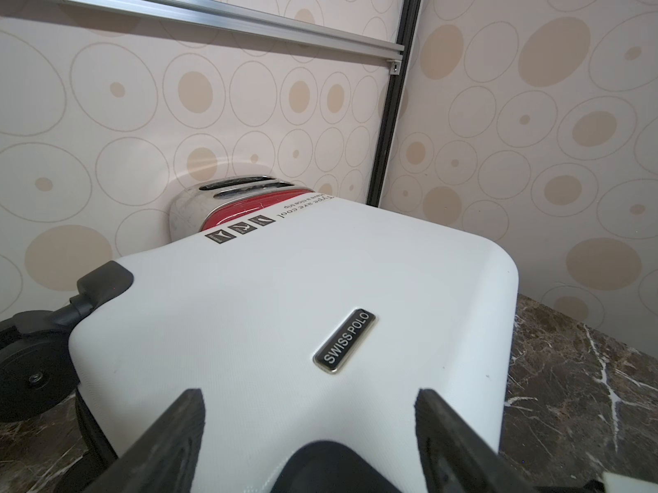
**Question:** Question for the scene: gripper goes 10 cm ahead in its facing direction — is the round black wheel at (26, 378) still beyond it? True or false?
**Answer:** false

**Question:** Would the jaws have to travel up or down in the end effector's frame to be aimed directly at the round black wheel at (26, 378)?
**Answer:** down

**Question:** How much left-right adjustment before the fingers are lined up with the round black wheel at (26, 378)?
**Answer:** left 0.182 m

